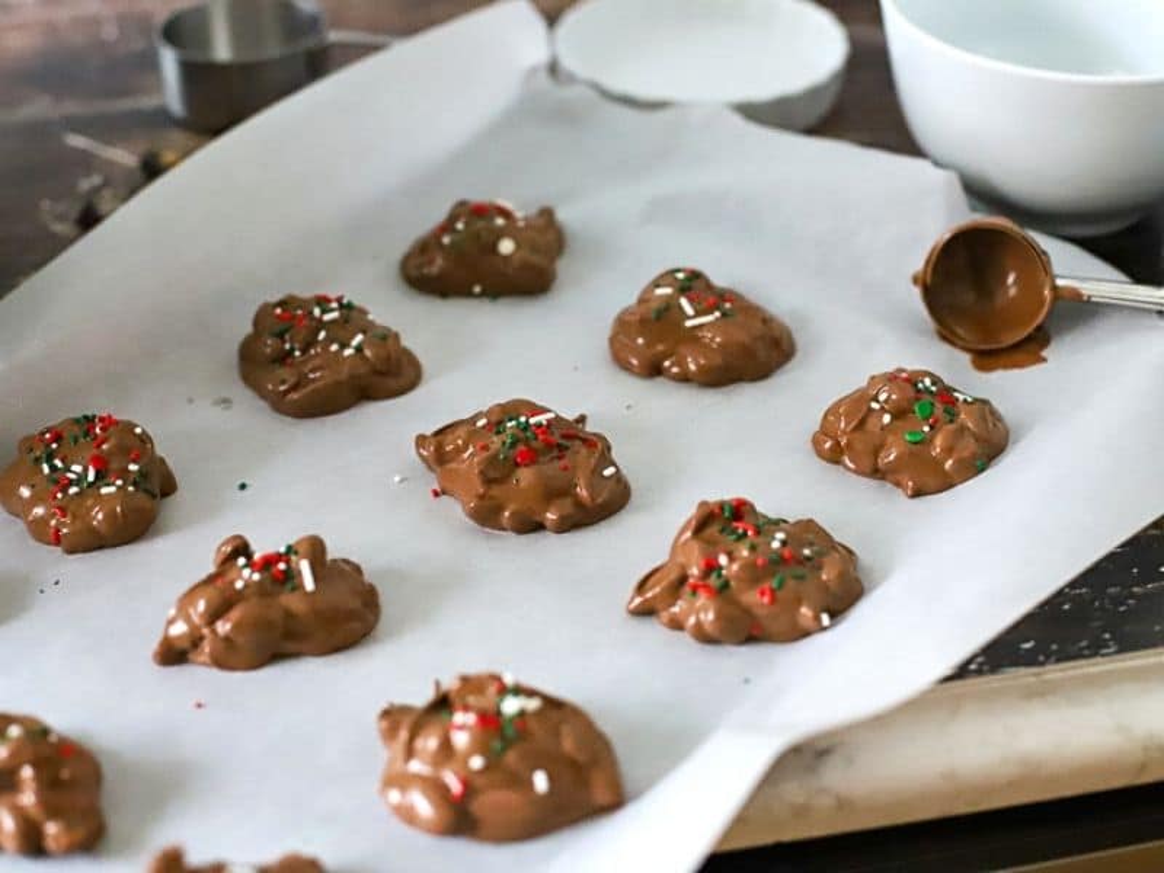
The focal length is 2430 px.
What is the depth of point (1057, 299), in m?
0.666
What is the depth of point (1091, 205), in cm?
69.5
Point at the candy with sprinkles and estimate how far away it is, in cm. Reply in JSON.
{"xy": [496, 763], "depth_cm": 53.3}
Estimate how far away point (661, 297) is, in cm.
68.2
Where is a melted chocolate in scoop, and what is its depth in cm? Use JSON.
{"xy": [987, 284], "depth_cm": 68.0}
